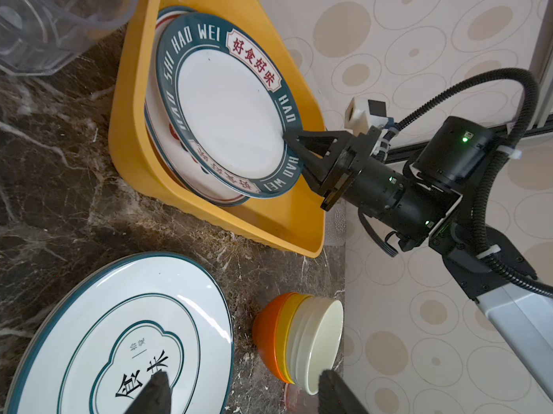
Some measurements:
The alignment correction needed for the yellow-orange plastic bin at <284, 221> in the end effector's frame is 7.9 centimetres to the right and 10.1 centimetres down.
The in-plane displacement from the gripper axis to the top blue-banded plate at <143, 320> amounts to 8.6 centimetres to the left and 7.8 centimetres down.
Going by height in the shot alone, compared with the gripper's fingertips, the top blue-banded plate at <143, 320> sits higher.
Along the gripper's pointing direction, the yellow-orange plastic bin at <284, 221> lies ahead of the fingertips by 36.6 centimetres.
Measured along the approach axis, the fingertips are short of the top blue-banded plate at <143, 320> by 11.7 centimetres.
